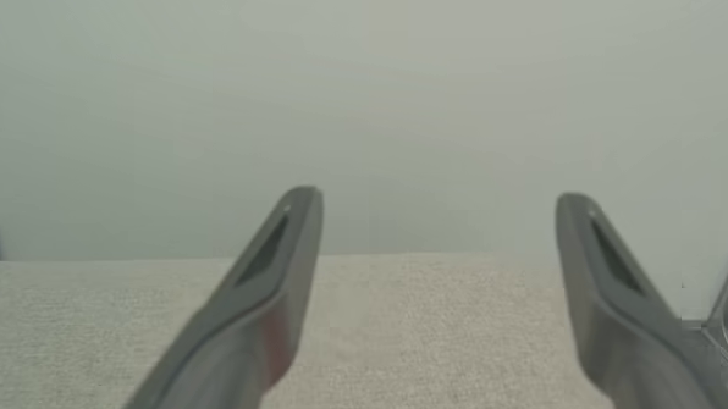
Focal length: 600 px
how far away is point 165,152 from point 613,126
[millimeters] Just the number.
496
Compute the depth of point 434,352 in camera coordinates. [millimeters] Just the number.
344
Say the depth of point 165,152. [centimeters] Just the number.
63.4
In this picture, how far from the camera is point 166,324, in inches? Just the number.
13.5
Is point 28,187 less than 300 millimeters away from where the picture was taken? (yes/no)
No.
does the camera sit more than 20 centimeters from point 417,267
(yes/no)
Yes.
